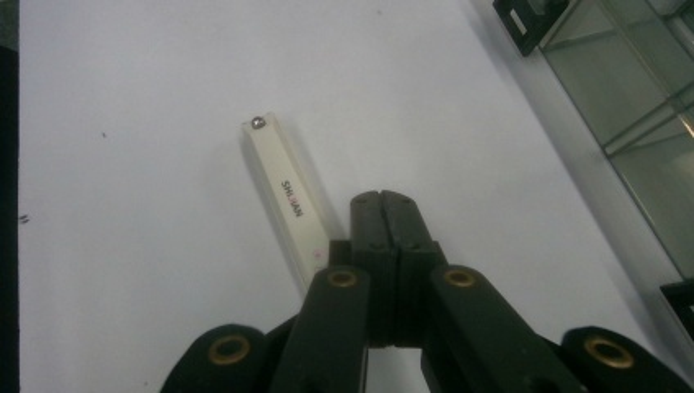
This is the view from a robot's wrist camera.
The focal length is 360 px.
What distance is the bar @ (282, 184) from the camera at? (Unit: m) 0.111 m or so.
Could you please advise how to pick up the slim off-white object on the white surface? Grip it gently across its narrow sides.
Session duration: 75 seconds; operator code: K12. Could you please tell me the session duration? 75 seconds
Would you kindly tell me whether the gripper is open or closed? The gripper looks closed, with its two fingertips together.
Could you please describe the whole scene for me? A black gripper with brass-coloured rings at its joints reaches over a plain white surface. Near its tips lies a slim, off-white object with printed lettering and a shiny metal piece at one end. Part of a clear, glass-like structure with dark corner pieces is visible on the right.
